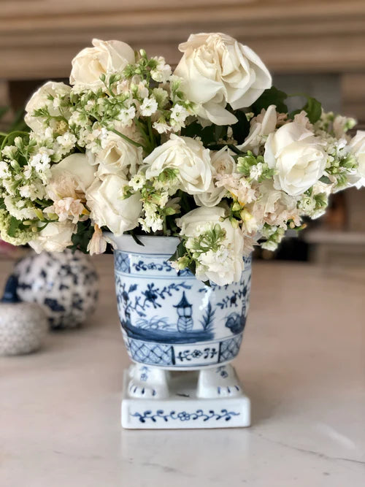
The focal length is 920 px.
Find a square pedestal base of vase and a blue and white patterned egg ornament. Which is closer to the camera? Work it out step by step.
Square pedestal base of vase: at (184, 407), depth ≈ 99.1 cm
Blue and white patterned egg ornament: at (59, 285), depth ≈ 133.1 cm
Comparison: 99.1 < 133.1
Closer to the camera: square pedestal base of vase
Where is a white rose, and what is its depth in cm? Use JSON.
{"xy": [220, 75], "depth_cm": 87.1}
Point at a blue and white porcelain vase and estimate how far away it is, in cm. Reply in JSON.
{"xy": [179, 340], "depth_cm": 97.9}
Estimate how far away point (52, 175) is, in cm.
90.1
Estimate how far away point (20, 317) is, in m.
1.230
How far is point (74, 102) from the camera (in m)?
0.910
